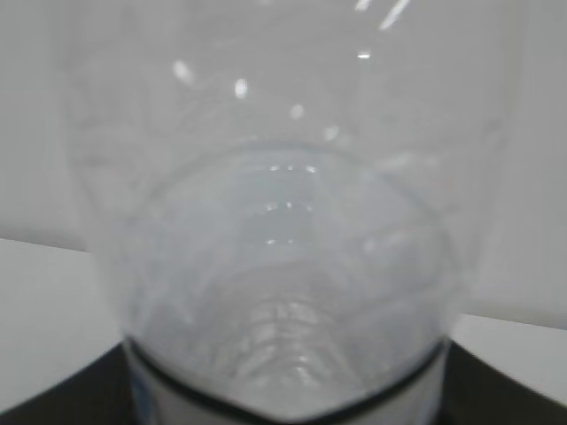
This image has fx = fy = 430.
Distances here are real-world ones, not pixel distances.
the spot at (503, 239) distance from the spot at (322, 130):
15.6 centimeters
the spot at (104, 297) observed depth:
36.1 centimeters
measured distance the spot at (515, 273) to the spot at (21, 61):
40.4 centimeters
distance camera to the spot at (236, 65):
29.6 centimeters
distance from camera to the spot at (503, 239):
32.1 centimeters
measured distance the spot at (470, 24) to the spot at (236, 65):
14.7 centimeters
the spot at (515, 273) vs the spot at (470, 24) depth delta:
8.5 centimeters
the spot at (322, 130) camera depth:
30.9 centimeters
